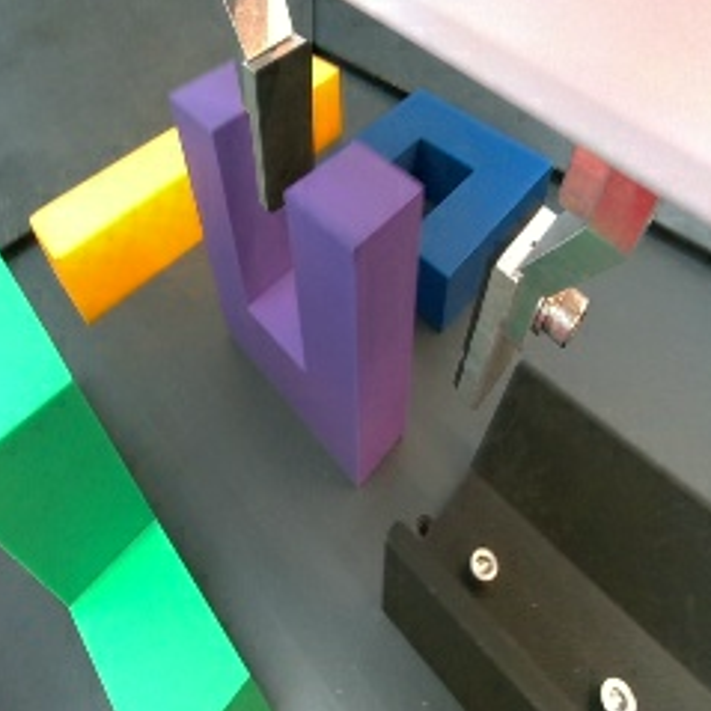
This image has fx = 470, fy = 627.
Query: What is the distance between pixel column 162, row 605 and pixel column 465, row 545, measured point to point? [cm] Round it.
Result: Approx. 11 centimeters
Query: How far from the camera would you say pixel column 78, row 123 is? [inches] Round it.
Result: Approx. 12 inches
